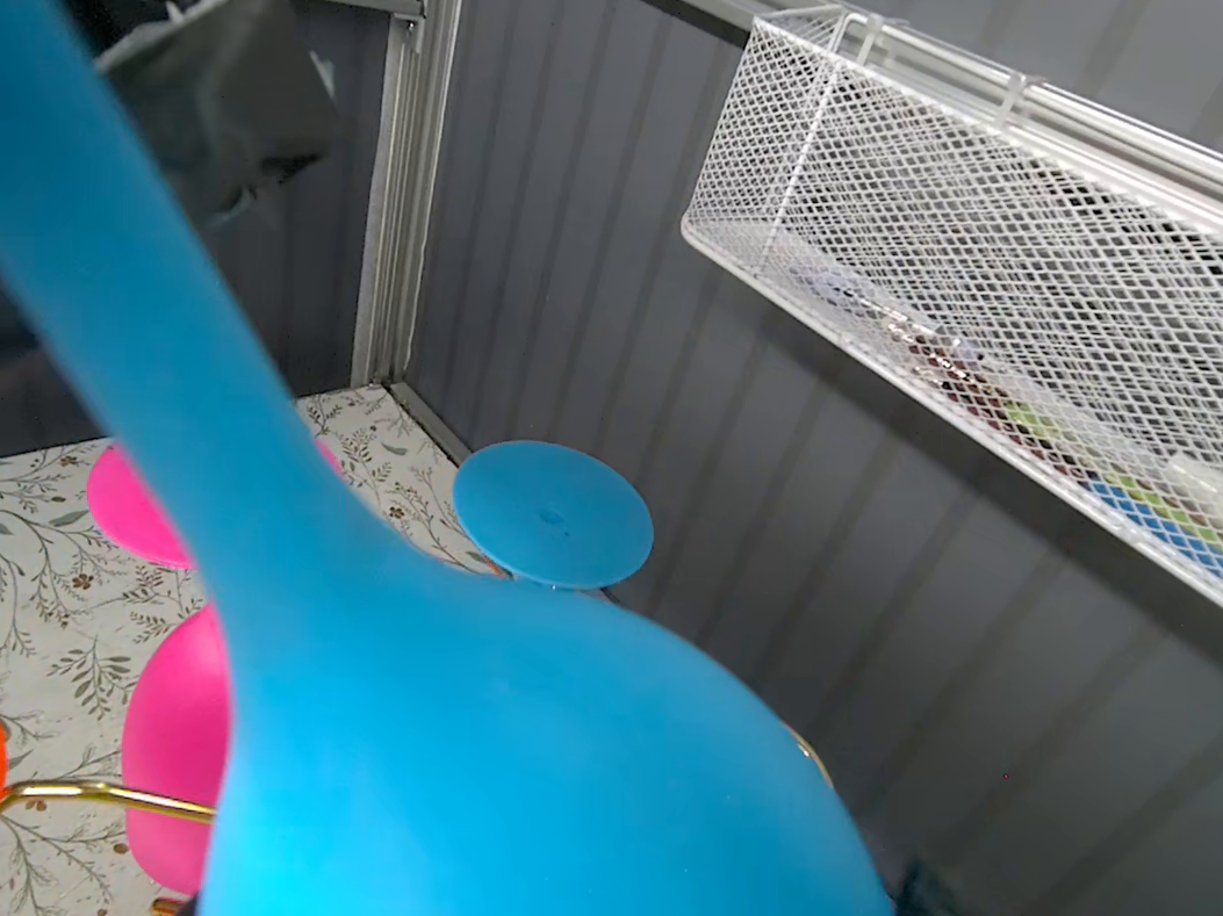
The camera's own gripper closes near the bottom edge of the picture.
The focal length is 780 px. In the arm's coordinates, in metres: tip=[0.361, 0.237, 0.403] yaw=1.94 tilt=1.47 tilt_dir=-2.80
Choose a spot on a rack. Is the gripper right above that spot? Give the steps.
Rack: pixel (1159, 304)
Going straight down, the gripper lands at: (600, 914)
Error right in the picture ≈ 0.241 m
Error up in the picture ≈ 0.271 m
Picture right, in the arm's axes = (cos(yaw), sin(yaw)) = (cos(1.94), sin(1.94)) = (-0.361, 0.933)
Picture up, in the arm's axes = (-sin(yaw), cos(yaw)) = (-0.933, -0.361)
Move = error right · picture right + error up · picture up = 0.241 · (-0.361, 0.933) + 0.271 · (-0.933, -0.361) = (-0.340, 0.127) m
Target = tip + move = (0.361, 0.237) + (-0.340, 0.127) = (0.021, 0.364) m
Distance to move = √((-0.340)² + 0.127²) = 0.363 m
Lined up (within 0.02 m)? 0.363 ≥ 0.02, so no
